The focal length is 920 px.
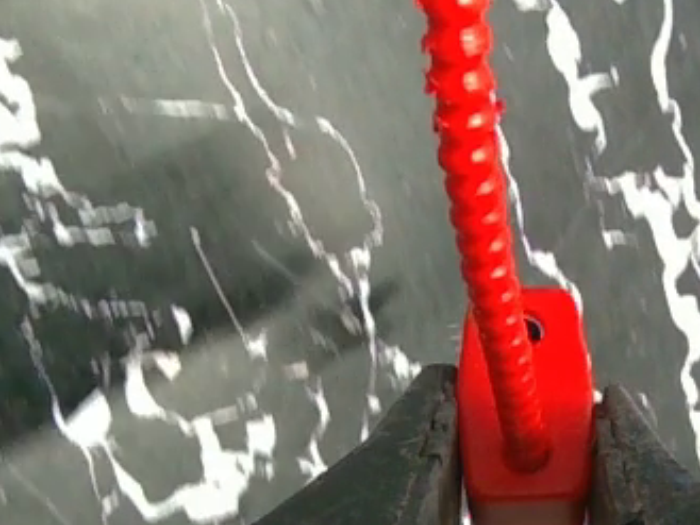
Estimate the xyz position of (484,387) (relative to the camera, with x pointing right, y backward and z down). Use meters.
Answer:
(0.019, -0.125, 0.017)

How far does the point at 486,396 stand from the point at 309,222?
0.254 feet

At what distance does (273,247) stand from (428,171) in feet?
0.124

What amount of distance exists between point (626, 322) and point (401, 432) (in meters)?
0.139

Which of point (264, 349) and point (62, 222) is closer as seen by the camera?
point (62, 222)

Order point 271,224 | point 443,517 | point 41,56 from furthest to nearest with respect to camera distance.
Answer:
point 271,224
point 41,56
point 443,517

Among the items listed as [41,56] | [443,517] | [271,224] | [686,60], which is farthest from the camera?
[686,60]

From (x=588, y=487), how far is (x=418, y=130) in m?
0.100

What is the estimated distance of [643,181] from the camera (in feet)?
0.748

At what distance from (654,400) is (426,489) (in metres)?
0.171

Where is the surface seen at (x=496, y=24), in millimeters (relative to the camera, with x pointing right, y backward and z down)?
(32, -200, -52)

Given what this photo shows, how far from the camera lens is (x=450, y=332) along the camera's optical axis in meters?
0.213

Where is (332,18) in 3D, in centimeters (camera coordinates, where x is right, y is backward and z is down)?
(-0.2, -18.5, -4.8)

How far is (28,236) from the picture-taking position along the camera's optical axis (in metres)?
0.172

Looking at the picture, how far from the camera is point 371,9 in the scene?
18.8 cm

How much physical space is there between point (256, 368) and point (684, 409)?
131 mm

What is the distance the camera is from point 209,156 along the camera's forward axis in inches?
7.15

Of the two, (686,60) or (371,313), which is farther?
(686,60)

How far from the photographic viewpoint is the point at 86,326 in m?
0.179

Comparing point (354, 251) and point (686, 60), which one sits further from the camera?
point (686, 60)

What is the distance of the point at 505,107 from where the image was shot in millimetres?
206

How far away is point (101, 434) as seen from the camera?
18.5 cm

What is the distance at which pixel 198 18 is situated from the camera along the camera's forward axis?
0.574 ft
